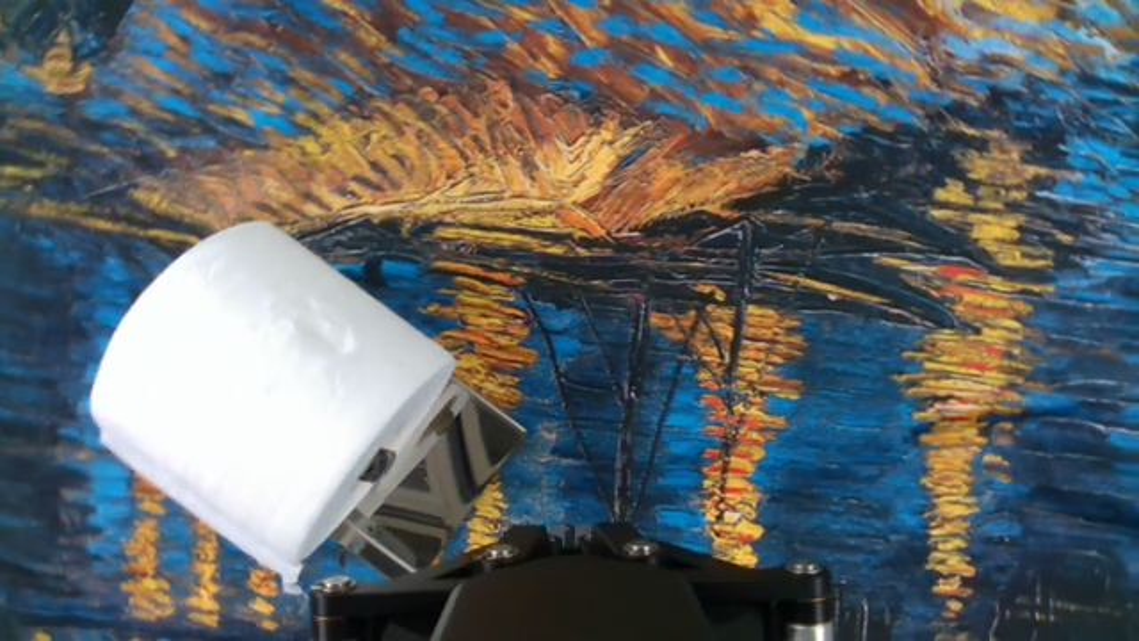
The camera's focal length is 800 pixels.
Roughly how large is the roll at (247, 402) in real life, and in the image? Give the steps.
True size ~ 12.7 cm
Endpoints: (175, 501), (341, 276)
Apparent size = sqrt((341 - 175)**2 + (501 - 276)**2) = 280 px
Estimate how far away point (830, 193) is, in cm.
42.3
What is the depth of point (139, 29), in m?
0.440
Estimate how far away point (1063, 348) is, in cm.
41.6
